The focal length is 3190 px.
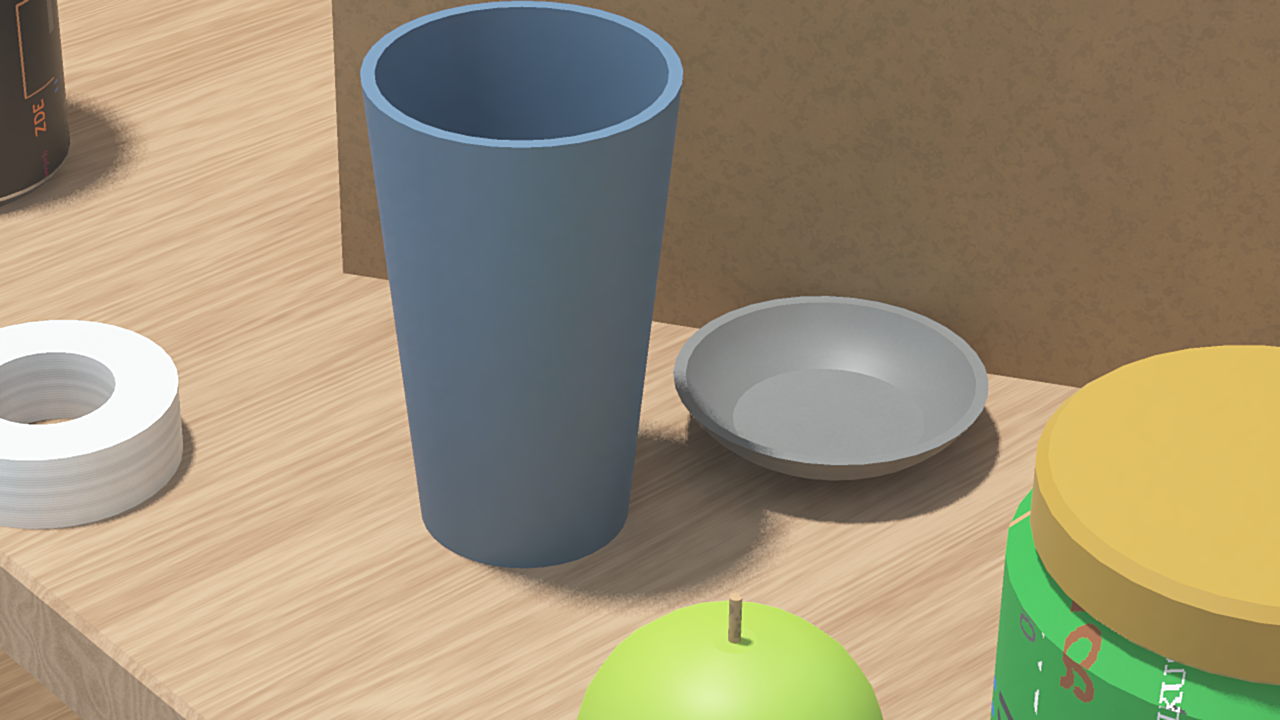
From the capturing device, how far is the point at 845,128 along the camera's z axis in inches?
30.34

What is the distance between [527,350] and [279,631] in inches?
3.31

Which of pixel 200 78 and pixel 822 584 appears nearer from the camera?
pixel 822 584

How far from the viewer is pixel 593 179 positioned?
26.11 inches

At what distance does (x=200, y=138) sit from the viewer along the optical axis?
0.895 meters

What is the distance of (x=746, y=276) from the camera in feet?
2.624

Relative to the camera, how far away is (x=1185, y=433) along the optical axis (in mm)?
531

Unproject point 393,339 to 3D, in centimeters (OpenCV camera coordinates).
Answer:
(-6.2, -0.5, 80.5)

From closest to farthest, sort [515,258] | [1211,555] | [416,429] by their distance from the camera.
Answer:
[1211,555] < [515,258] < [416,429]

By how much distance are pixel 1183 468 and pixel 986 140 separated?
0.251 meters

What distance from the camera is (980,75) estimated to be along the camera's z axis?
0.754 metres

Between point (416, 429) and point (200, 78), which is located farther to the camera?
point (200, 78)

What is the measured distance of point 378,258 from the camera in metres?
0.827

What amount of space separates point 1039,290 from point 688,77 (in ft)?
0.328

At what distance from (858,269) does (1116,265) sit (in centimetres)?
6.4

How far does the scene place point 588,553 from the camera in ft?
2.385

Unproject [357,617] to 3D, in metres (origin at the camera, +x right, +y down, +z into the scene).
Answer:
(-0.062, 0.057, 0.706)
